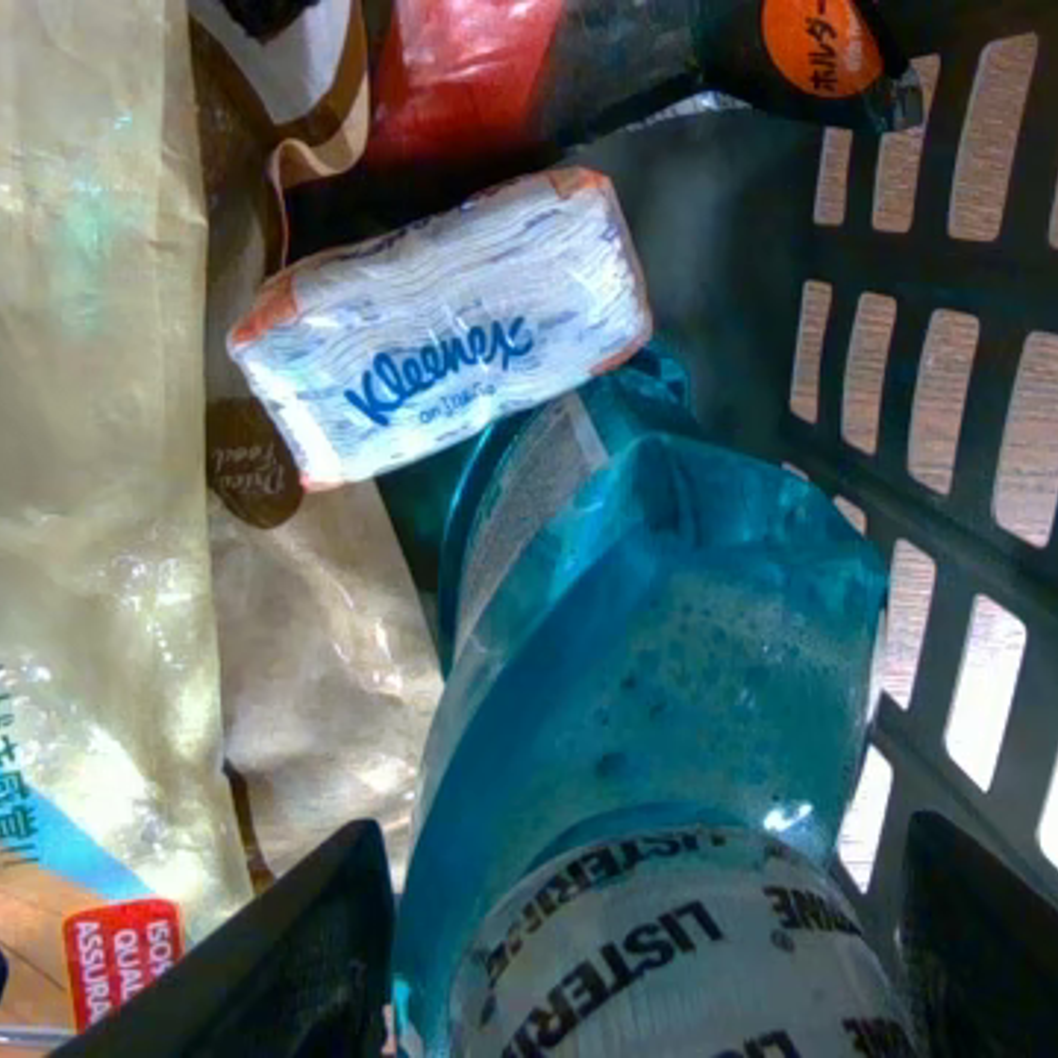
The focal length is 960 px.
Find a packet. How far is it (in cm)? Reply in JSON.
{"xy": [424, 327], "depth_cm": 13.8}
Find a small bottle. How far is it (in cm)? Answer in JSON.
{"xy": [627, 921], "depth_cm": 7.3}
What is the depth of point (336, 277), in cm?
13.5
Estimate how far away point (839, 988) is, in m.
0.07
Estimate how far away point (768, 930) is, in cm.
7.2
